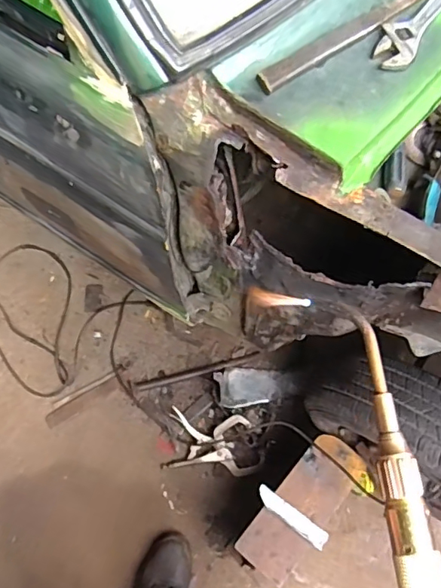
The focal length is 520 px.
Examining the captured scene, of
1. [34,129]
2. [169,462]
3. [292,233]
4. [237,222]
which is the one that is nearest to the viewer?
[34,129]

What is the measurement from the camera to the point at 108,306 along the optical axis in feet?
5.167

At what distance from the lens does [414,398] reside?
2.877 feet

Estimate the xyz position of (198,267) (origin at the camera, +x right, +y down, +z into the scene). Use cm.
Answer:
(-3.4, -4.0, 81.9)

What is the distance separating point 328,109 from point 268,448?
1022mm

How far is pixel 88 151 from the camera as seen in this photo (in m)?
0.604

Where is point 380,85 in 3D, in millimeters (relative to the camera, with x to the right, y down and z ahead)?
(167, -218, 550)

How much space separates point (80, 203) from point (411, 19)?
0.453m

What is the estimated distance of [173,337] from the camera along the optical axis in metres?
1.511

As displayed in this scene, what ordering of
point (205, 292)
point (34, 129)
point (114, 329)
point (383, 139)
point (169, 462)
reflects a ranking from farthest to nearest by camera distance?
point (114, 329)
point (169, 462)
point (205, 292)
point (34, 129)
point (383, 139)

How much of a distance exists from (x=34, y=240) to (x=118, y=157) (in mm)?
1161

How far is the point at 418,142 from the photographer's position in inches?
27.39

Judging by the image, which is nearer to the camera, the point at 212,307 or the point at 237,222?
the point at 237,222

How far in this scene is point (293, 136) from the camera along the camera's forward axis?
1.771 feet

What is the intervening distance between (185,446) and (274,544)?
385mm

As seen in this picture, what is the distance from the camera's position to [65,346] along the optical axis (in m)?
1.497

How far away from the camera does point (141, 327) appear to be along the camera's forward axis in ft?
5.033

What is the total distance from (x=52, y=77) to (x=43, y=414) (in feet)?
3.490

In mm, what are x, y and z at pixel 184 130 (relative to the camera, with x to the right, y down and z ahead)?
(-38, -174, 563)

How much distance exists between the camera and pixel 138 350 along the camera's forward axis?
59.14 inches

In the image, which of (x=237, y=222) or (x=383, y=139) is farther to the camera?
(x=237, y=222)

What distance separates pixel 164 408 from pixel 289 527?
0.480 meters

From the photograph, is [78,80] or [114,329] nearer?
[78,80]
